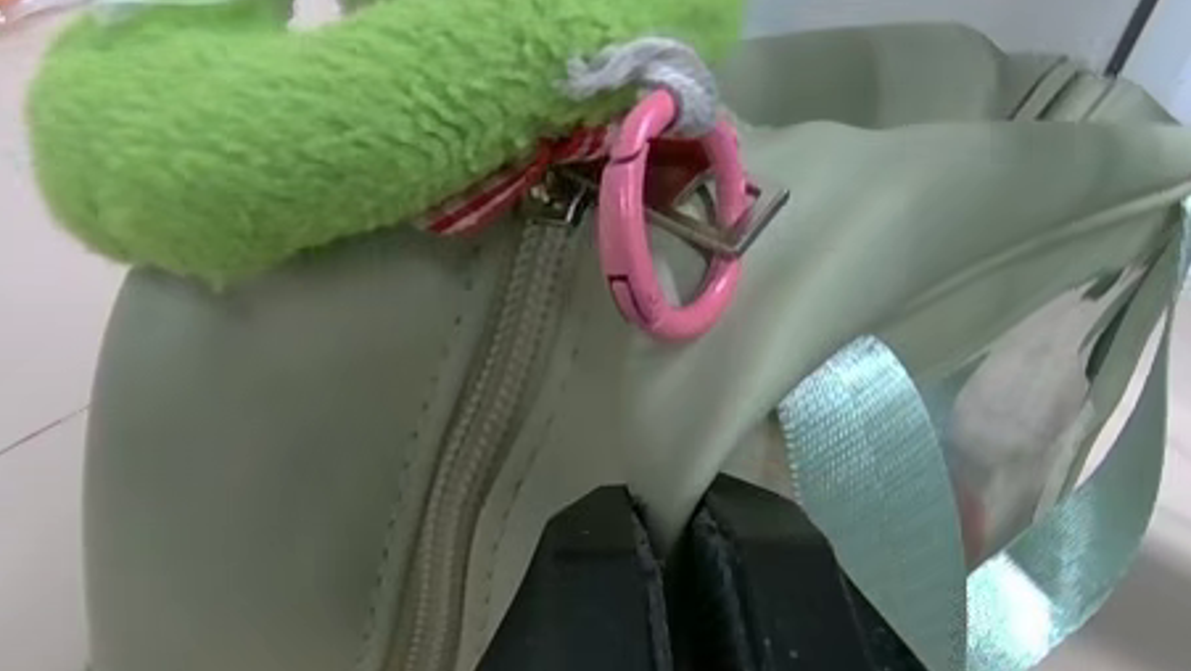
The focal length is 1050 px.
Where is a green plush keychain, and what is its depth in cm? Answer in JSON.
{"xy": [212, 141], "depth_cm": 10.0}
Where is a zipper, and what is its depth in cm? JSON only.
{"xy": [418, 669], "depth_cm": 12.3}
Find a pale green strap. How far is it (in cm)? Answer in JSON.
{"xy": [875, 492], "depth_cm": 11.7}
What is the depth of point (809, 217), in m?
0.107
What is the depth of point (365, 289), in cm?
11.3
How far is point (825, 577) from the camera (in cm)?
7.5
